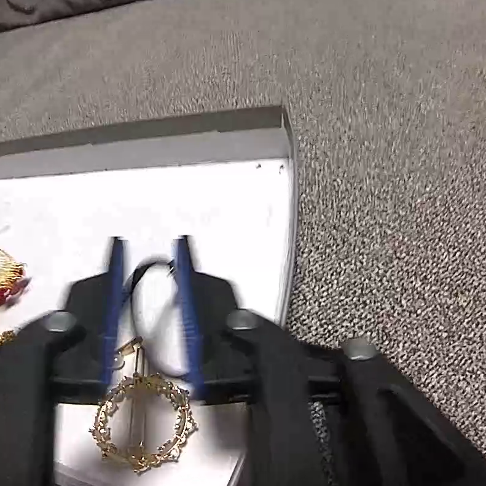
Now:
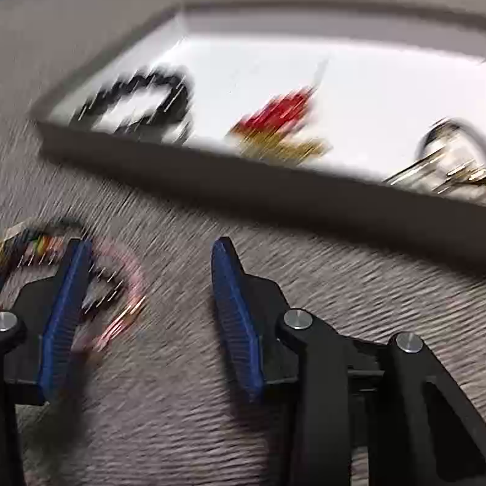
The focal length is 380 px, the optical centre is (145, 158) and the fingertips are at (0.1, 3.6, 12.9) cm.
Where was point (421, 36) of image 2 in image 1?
[179, 151]
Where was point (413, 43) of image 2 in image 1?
[171, 161]
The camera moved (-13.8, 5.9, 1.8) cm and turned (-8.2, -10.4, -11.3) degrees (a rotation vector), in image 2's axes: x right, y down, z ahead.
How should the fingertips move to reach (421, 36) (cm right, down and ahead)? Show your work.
In image 1: (179, 151)
Lens distortion: too large to triangulate
Estimated depth ≈ 21.2 cm
Right of the camera ≈ 20.1 cm
Down from the camera ≈ -8.9 cm
From the fingertips = (right, down, depth) - fingertips = (20.1, -8.9, 21.2) - (0.1, 3.6, 12.9) = (20.0, -12.5, 8.3) cm
Between the fingers? no
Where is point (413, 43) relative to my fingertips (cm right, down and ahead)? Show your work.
In image 1: (171, 161)
Lens distortion: too large to triangulate
Estimated depth ≈ 21.9 cm
Right of the camera ≈ 19.8 cm
Down from the camera ≈ -8.5 cm
From the fingertips = (right, down, depth) - fingertips = (19.8, -8.5, 21.9) - (0.1, 3.6, 12.9) = (19.7, -12.1, 9.0) cm
Between the fingers? no
